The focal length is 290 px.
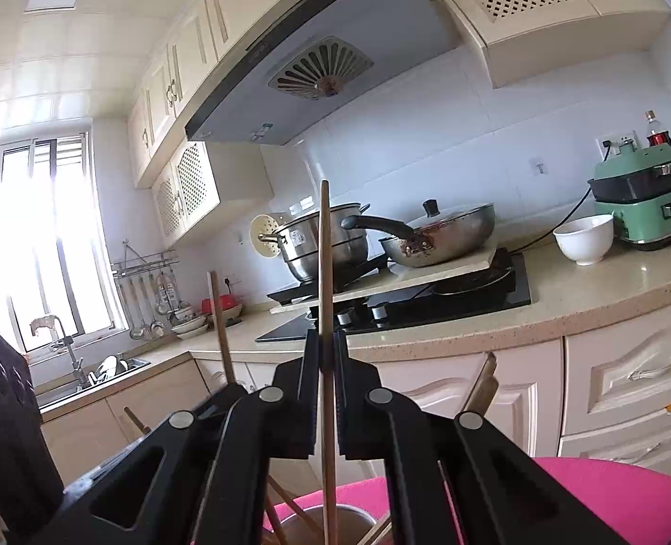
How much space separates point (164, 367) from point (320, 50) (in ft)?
4.040

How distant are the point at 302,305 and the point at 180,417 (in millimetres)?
742

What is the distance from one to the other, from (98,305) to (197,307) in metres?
0.641

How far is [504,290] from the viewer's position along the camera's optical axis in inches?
20.80

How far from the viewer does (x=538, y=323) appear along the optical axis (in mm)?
352

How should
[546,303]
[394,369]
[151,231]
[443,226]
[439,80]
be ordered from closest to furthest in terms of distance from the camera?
[546,303] → [394,369] → [443,226] → [439,80] → [151,231]

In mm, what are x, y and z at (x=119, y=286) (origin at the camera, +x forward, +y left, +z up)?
(1309, 1217, -87)

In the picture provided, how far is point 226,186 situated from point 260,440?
1267 millimetres

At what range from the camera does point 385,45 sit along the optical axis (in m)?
0.697

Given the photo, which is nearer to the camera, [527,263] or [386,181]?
[527,263]

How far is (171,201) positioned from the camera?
4.612 feet

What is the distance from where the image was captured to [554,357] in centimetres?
34.6

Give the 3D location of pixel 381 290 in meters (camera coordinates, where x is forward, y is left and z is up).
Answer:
(0.662, -0.105, -0.042)

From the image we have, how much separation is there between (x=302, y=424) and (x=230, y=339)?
1.095 m

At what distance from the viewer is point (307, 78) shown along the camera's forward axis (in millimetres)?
775

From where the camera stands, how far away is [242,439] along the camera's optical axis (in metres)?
0.059

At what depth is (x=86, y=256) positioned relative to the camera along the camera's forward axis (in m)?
1.244

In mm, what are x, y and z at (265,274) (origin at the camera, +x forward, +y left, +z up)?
(1551, 382, -12)

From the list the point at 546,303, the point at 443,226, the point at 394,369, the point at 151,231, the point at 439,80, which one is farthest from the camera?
the point at 151,231

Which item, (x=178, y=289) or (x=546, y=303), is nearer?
(x=546, y=303)

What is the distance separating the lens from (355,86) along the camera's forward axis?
930 mm

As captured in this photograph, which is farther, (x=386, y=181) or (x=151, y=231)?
(x=151, y=231)

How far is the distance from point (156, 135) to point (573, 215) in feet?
5.983
